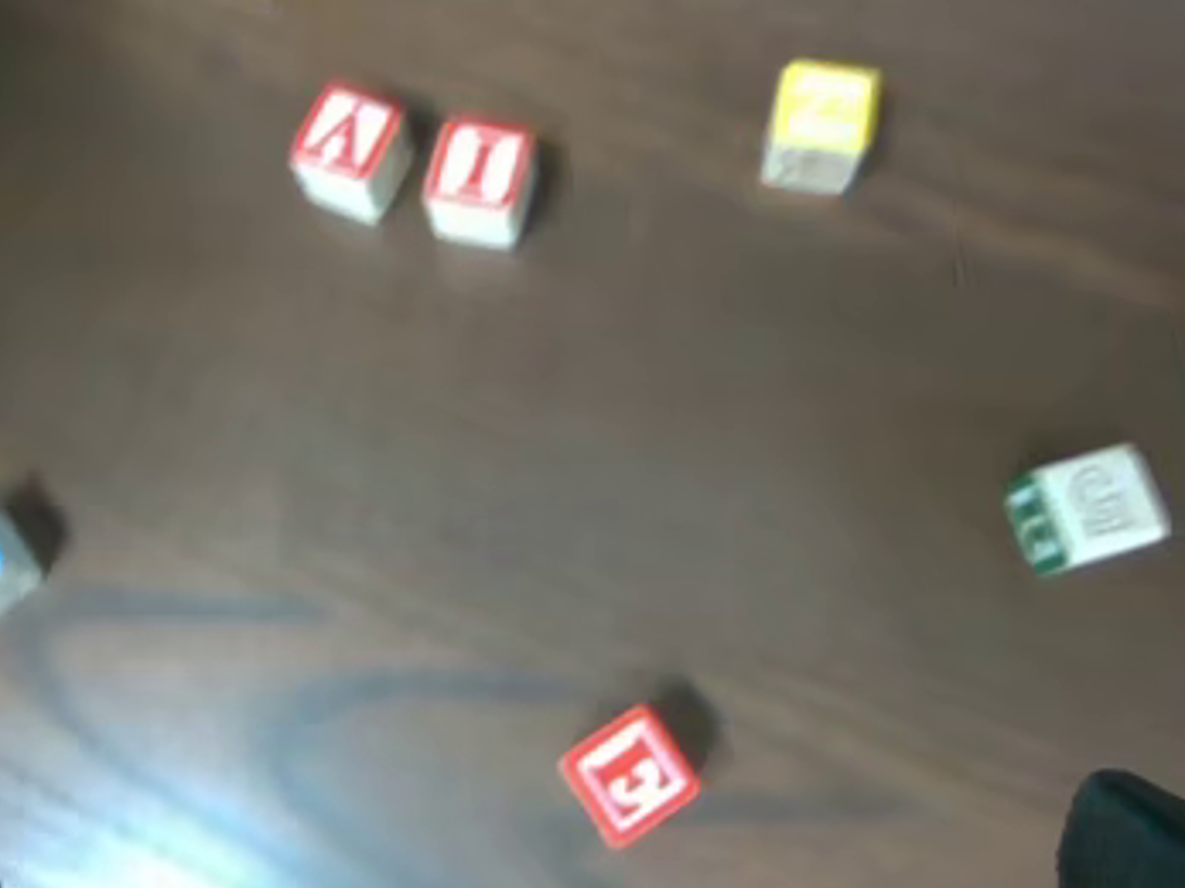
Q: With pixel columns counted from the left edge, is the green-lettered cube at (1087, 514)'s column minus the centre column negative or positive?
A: positive
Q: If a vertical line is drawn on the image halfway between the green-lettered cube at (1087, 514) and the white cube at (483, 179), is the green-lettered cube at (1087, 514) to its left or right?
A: right
